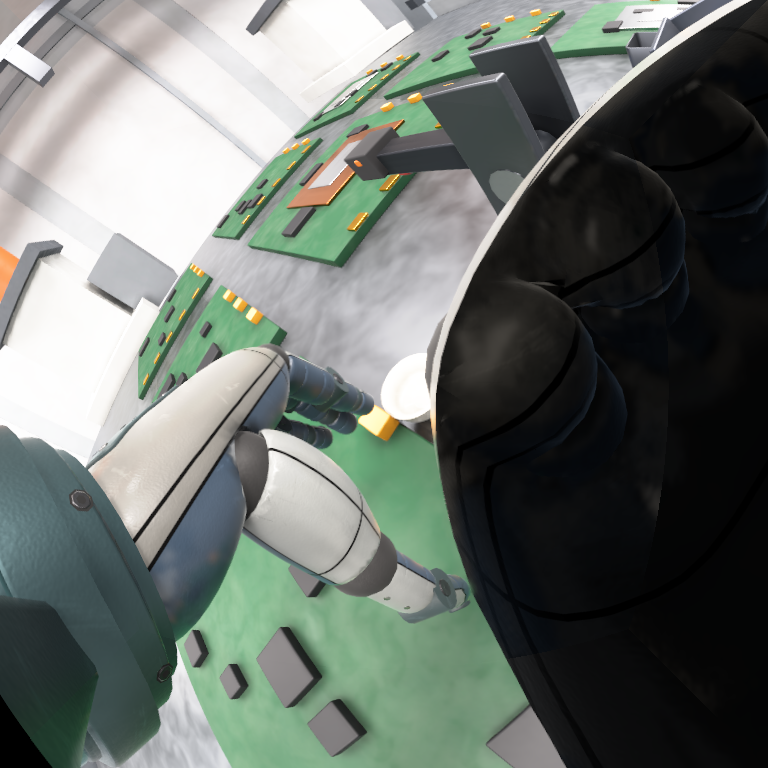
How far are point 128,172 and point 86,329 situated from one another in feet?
4.808

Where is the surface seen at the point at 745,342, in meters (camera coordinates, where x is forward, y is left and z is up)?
(0.023, -0.035, 0.004)

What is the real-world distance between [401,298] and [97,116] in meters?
2.949

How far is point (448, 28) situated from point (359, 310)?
170.1cm

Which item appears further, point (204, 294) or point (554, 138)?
point (204, 294)

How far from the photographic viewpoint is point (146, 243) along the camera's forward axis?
215.4 centimetres

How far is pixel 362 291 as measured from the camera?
1.453ft

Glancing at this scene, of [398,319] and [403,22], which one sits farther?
[403,22]

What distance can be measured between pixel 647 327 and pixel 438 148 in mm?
238

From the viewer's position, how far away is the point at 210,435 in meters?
0.070

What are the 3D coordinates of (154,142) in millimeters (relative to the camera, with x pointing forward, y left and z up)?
(1853, 1674, 1761)

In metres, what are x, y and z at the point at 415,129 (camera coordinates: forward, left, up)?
(0.557, -0.059, 0.473)

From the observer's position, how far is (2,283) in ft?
3.186

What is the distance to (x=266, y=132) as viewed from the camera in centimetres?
231.2

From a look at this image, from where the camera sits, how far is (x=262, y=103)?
2.172 metres

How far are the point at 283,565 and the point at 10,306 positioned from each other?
1762mm

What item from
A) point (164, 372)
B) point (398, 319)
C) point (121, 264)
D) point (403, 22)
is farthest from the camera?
point (403, 22)

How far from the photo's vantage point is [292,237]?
0.636m

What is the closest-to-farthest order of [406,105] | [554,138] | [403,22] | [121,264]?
[554,138], [406,105], [121,264], [403,22]

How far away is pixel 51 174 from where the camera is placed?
4.801ft

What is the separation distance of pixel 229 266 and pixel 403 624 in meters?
0.964

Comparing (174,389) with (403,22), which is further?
(403,22)

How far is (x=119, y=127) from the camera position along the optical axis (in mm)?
1634
